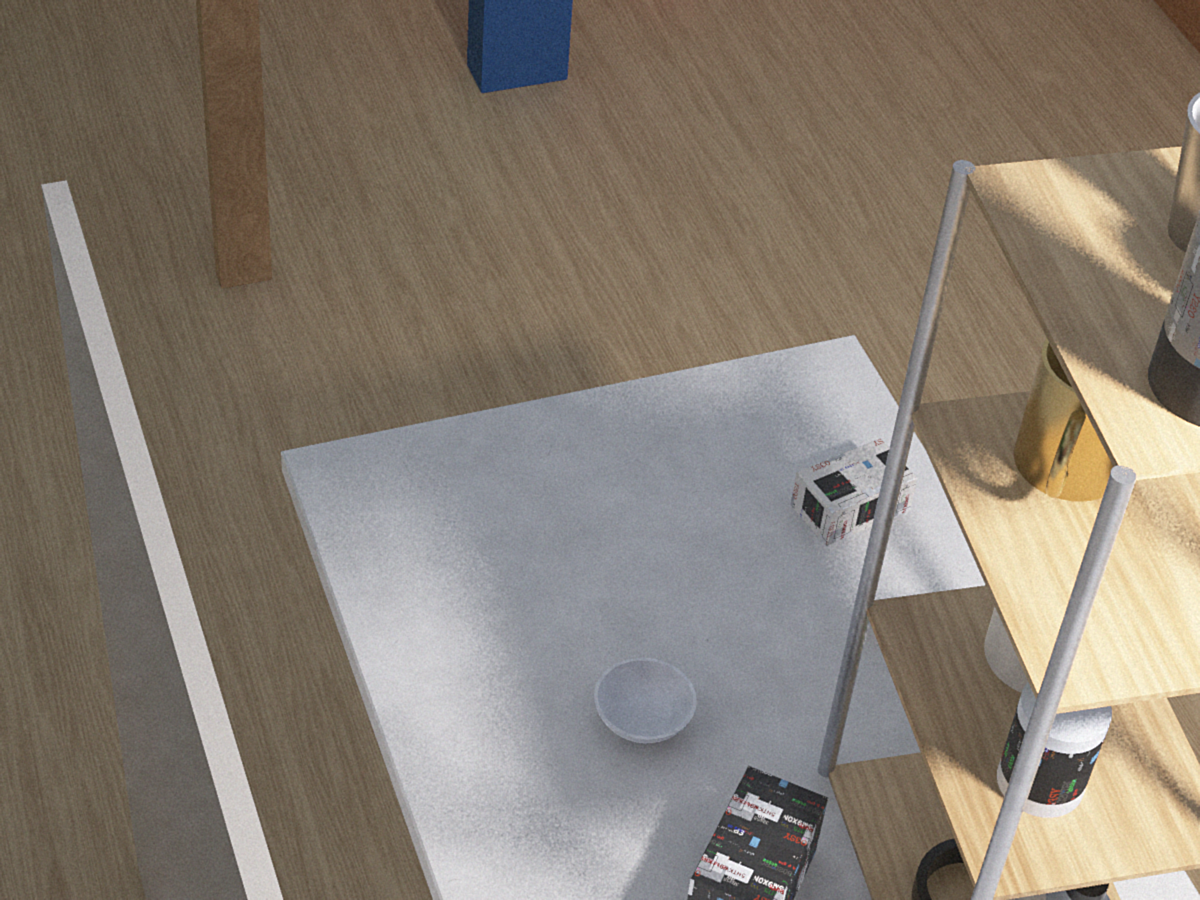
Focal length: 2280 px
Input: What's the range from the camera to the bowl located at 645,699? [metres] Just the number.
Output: 1.92
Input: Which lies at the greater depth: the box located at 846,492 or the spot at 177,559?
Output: box located at 846,492
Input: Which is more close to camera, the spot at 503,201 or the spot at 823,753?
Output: spot at 823,753
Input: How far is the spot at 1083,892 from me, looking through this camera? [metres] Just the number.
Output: 1.67
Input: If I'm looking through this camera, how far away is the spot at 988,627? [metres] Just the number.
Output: 1.73
